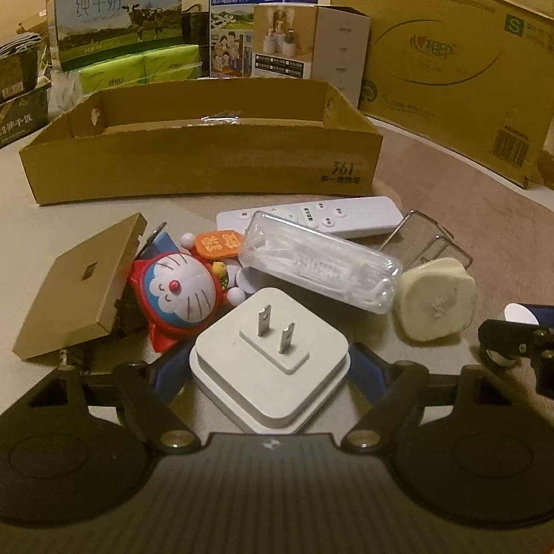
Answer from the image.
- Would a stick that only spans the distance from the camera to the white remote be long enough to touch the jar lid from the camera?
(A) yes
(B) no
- (A) yes
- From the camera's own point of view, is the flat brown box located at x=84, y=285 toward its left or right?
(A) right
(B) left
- (B) left
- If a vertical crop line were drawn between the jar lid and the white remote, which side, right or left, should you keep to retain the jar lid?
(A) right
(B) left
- (A) right
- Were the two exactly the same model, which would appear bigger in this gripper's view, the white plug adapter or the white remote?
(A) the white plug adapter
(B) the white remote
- (A) the white plug adapter
